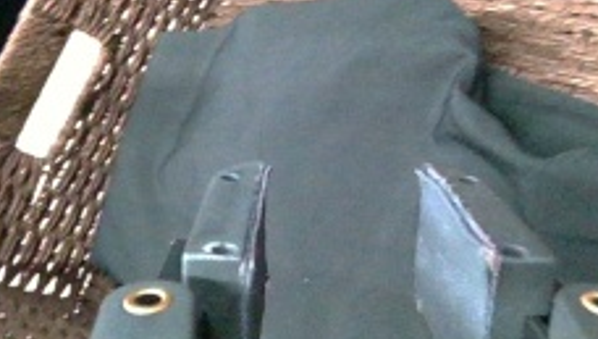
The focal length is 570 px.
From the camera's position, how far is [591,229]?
0.506 ft

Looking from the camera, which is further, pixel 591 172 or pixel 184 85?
pixel 184 85

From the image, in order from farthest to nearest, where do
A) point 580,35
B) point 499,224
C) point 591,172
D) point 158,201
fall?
point 158,201 → point 580,35 → point 591,172 → point 499,224

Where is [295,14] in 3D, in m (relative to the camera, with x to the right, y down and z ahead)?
(-0.002, -0.070, 0.256)

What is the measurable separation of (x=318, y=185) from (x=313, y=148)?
1.5 cm

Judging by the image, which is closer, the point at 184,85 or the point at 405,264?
the point at 405,264

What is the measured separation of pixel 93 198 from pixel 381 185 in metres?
0.224

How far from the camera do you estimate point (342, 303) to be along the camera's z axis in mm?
209

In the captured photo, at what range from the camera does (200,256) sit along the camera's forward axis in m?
0.074

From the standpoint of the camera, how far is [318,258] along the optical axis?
221mm

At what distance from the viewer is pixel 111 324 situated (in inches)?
2.59

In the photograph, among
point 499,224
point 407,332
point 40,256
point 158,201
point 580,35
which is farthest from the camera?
point 40,256

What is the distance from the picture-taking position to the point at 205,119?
27.4 cm

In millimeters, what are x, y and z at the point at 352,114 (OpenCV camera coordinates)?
(21, -22, 224)

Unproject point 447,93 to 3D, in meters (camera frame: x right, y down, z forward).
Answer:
(0.051, -0.026, 0.199)

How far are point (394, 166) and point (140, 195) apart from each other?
15.3 cm

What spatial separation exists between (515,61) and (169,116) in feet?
0.574

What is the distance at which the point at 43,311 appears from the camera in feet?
1.044

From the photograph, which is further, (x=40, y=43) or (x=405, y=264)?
(x=40, y=43)

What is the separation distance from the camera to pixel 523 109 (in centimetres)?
20.0

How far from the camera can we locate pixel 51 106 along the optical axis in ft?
1.130

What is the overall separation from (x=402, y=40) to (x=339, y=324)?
0.353ft

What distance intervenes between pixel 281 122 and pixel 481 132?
0.089m
